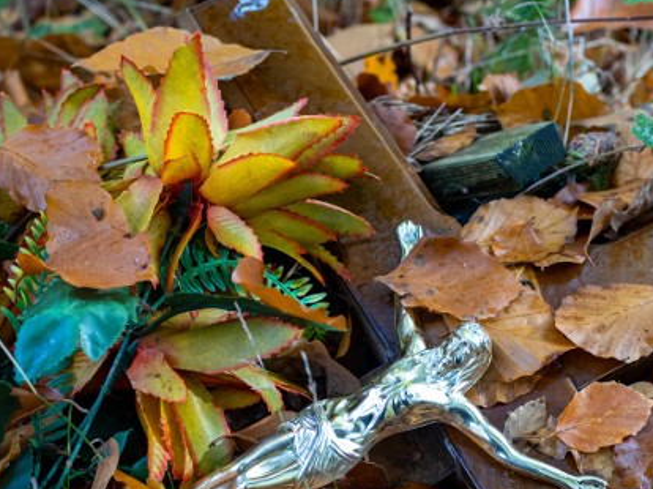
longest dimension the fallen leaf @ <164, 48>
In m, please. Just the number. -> 0.091
